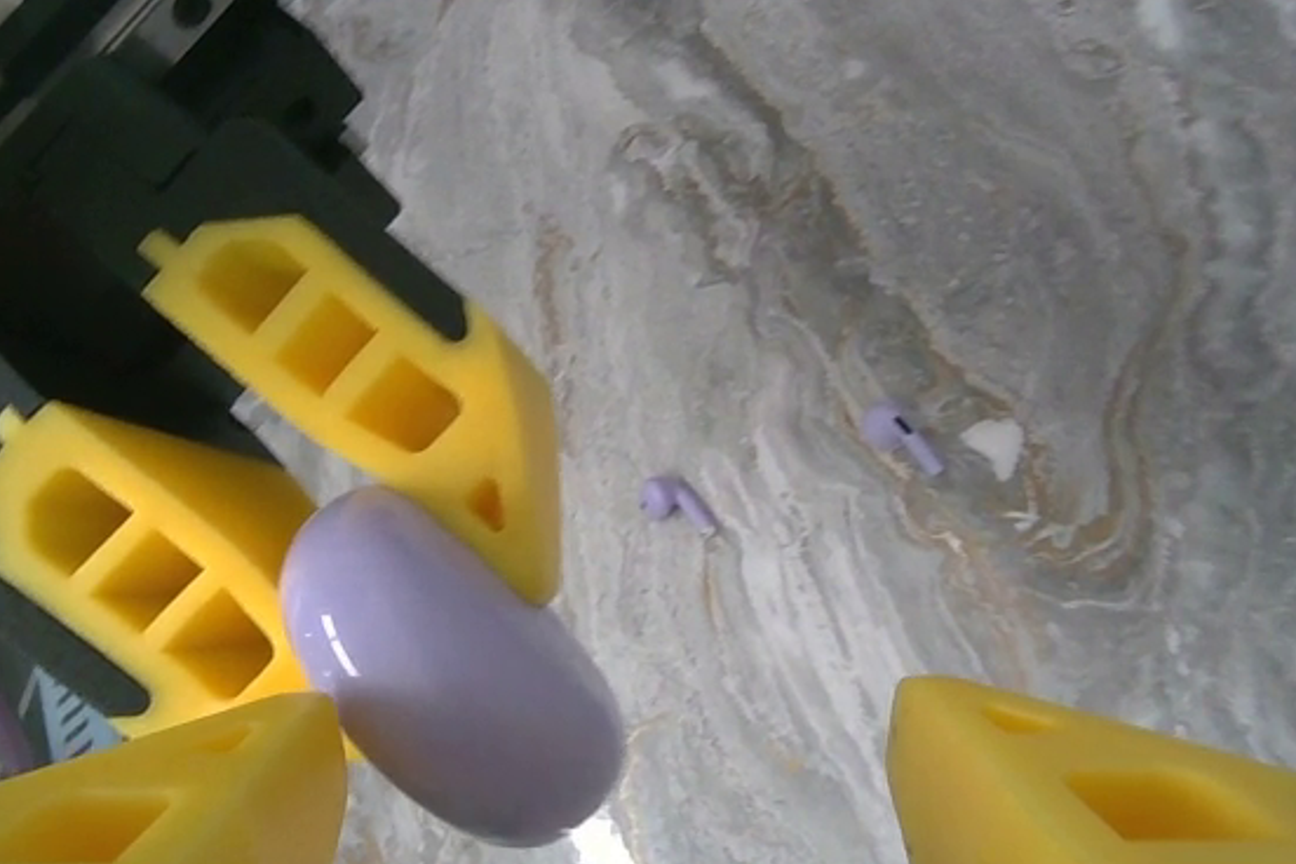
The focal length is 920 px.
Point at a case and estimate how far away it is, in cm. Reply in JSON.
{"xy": [449, 682], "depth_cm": 9.5}
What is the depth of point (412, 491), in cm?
11.1
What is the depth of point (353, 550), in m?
0.099
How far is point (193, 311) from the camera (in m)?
0.110
